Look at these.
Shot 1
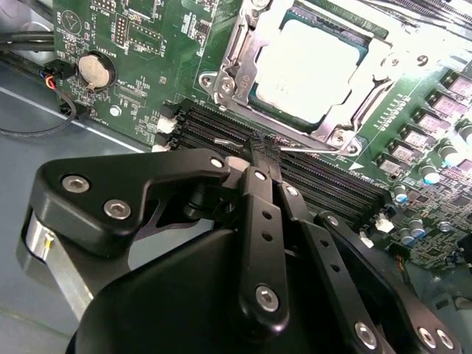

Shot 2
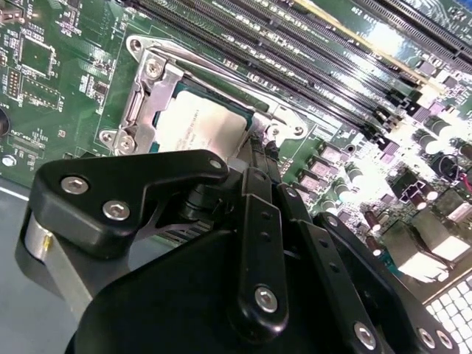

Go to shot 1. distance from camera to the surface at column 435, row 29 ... 128 mm
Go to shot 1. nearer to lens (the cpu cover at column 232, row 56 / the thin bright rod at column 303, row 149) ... the cpu cover
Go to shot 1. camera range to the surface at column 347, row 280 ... 81 mm
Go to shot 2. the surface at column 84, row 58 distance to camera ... 148 mm
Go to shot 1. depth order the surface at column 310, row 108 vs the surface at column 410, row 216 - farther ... the surface at column 410, row 216
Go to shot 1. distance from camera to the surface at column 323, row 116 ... 158 mm
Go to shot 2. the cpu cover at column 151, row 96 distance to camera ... 149 mm
